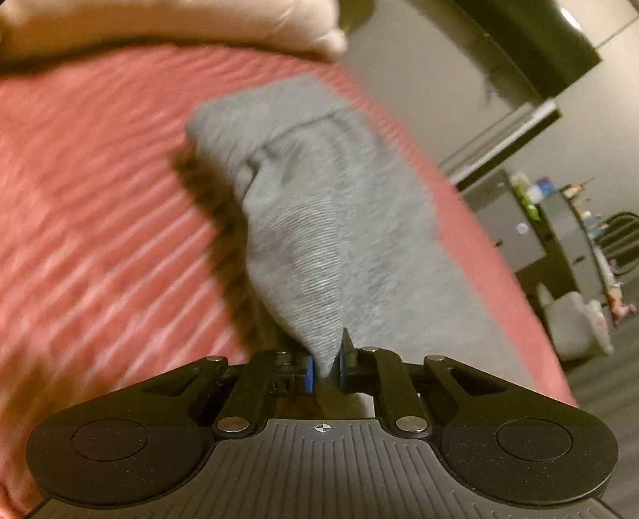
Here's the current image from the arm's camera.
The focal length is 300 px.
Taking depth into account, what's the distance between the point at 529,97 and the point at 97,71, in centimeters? ~188.0 centimeters
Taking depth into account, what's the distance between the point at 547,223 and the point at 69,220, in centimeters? ~171.4 centimeters
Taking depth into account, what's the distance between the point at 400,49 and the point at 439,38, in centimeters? ~25.0 centimeters
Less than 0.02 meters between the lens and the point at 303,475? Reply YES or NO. NO.
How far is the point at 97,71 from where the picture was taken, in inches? The depth is 6.0 inches.
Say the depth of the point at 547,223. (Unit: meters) Maybe 1.226 meters.
